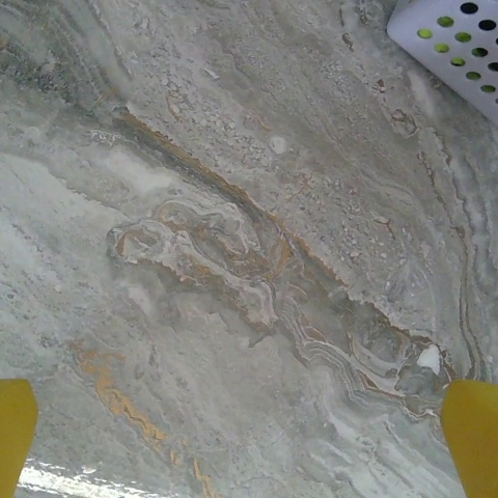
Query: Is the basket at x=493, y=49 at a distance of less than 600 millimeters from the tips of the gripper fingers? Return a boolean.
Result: true
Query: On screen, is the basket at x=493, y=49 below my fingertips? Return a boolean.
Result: false
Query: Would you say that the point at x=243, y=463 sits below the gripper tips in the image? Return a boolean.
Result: true
